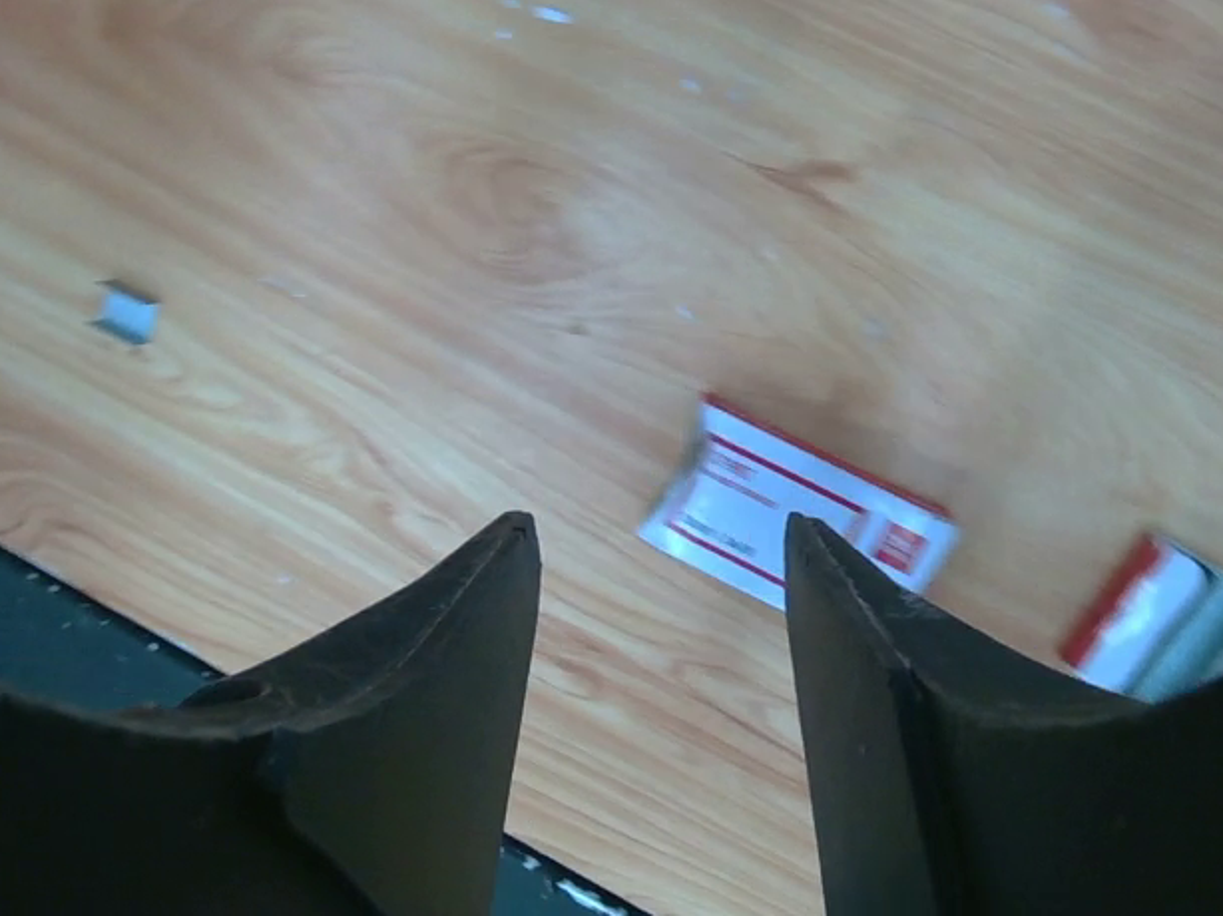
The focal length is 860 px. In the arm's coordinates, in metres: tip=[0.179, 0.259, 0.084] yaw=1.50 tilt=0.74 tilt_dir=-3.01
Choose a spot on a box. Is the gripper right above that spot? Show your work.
Box: at (755, 476)
Spot straight below the gripper: (687, 467)
Offset right in the picture ≈ 0.016 m
Offset up in the picture ≈ -0.002 m
Picture right, in the arm's axes = (cos(yaw), sin(yaw)) = (cos(1.50), sin(1.50)) = (0.071, 0.997)
Picture up, in the arm's axes = (-sin(yaw), cos(yaw)) = (-0.997, 0.071)
Move = offset right · picture right + offset up · picture up = 0.016 · (0.071, 0.997) + (-0.002) · (-0.997, 0.071) = (0.003, 0.016) m
New position = tip + move = (0.179, 0.259) + (0.003, 0.016) = (0.182, 0.275) m
Length of the move = √(0.003² + 0.016²) = 0.016 m
Lined up (within 0.02 m)? 0.016 < 0.02, so yes
